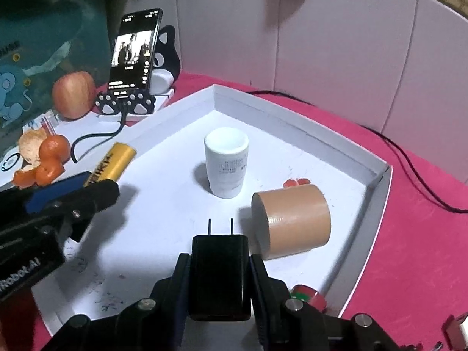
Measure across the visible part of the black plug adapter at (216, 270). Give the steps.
Physical size ≈ 2.8 cm
Edge pixels: (190, 270), (248, 270)
Size in the image = 248 − 190 = 58 px
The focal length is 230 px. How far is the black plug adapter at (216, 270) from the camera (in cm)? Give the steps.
Depth = focal length × physical size ÷ size in the image = 230 × 2.8 ÷ 58 = 11.1 cm
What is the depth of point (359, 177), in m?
0.228
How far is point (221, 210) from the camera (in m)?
0.210
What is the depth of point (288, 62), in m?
0.307
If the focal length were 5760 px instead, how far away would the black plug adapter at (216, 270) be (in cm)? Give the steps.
Depth = focal length × physical size ÷ size in the image = 5760 × 2.8 ÷ 58 = 278.1 cm
